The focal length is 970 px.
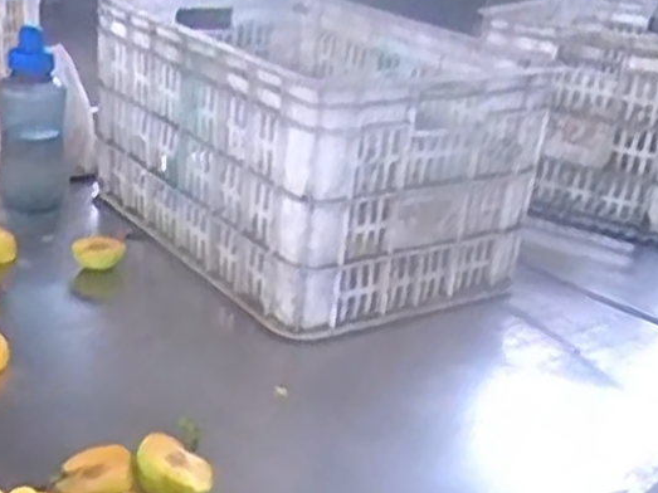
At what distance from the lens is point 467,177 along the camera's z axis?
1.015 metres

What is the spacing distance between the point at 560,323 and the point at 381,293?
7.42 inches

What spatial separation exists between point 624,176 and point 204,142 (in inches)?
19.85

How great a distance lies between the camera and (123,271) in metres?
1.055

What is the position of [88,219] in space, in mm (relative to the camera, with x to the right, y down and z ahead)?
(-308, -35, 1229)

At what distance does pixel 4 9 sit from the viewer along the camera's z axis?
6.541ft

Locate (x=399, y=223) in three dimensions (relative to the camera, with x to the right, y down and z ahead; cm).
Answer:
(7.1, -2.3, 98.8)

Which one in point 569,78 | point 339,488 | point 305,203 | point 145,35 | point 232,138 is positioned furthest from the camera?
point 569,78

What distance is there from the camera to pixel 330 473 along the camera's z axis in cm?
81.2

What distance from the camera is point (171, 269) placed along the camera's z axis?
1042 mm

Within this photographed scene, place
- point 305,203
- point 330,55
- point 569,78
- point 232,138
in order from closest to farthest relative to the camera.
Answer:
point 305,203
point 232,138
point 569,78
point 330,55

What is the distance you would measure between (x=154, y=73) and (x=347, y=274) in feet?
1.169

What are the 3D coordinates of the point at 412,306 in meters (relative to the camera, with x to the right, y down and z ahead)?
(0.089, 0.064, 1.036)

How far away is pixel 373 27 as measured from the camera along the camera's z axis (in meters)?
1.263

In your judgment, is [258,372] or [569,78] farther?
[569,78]

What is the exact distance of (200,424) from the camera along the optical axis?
0.994 meters

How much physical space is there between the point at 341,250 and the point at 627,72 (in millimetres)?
431

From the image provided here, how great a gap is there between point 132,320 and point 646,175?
2.017 feet

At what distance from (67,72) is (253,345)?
582 mm

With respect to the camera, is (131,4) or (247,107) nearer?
(247,107)

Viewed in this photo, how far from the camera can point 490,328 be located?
103.1 centimetres

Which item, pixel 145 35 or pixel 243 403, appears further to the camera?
pixel 145 35

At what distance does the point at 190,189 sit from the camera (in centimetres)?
109.5
